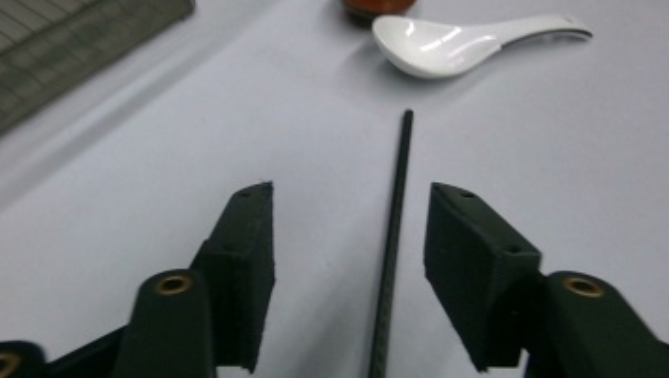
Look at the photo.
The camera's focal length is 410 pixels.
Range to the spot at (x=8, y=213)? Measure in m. It's 0.149 m away.
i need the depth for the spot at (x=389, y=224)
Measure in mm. It's roughly 160 mm from the lens.
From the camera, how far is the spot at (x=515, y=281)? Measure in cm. 7.2 cm.
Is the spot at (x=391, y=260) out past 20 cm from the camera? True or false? False.
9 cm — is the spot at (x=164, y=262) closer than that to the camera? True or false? False.
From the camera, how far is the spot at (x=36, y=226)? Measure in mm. Maybe 147 mm.
